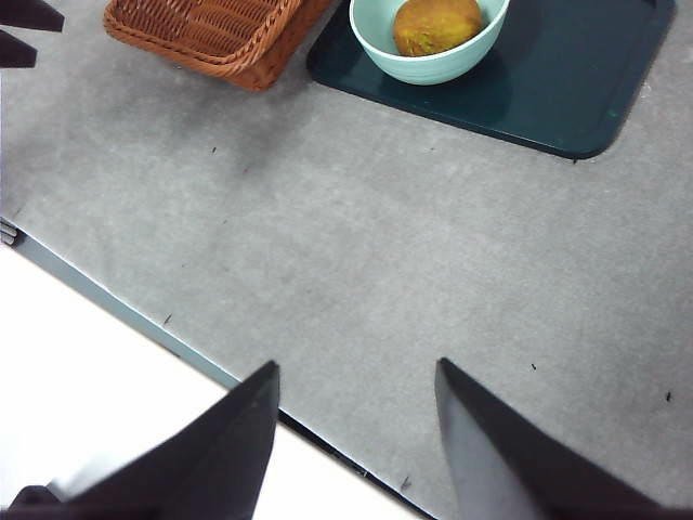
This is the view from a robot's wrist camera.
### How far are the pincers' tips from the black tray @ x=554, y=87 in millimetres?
Approximately 330mm.

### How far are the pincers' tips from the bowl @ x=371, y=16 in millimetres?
Approximately 346mm.

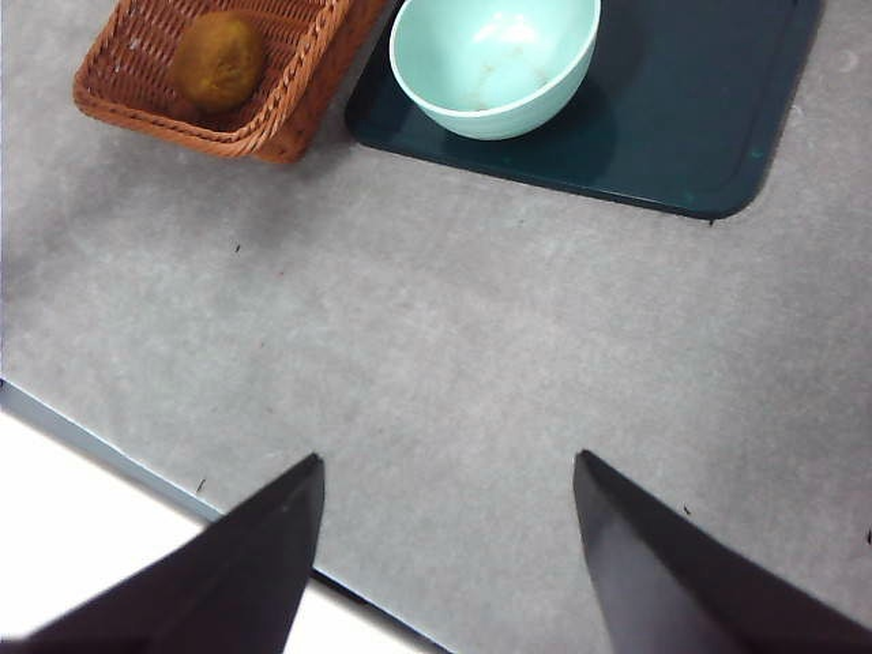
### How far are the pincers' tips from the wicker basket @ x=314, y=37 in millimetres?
Approximately 339mm.

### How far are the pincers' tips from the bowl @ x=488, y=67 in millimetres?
Approximately 337mm.

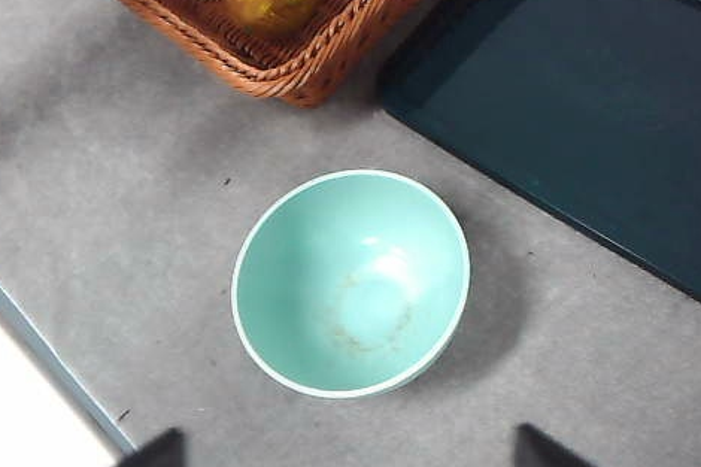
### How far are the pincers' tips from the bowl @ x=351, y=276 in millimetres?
Approximately 263mm.

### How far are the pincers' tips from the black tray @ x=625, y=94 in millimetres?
Approximately 329mm.

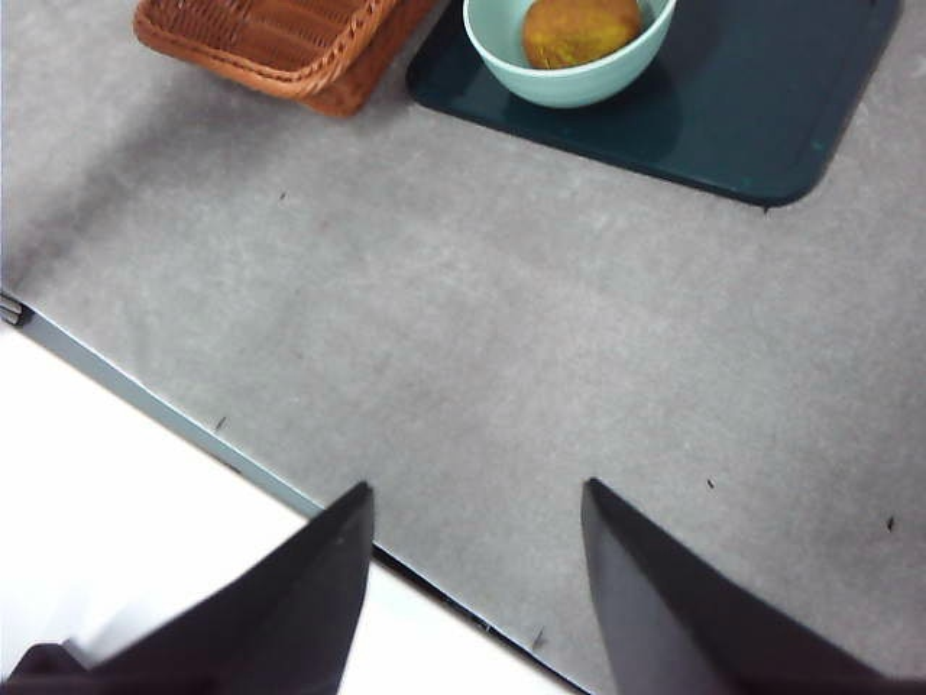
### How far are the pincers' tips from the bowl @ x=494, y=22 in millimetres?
Approximately 343mm.

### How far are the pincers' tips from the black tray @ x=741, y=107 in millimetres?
Approximately 331mm.

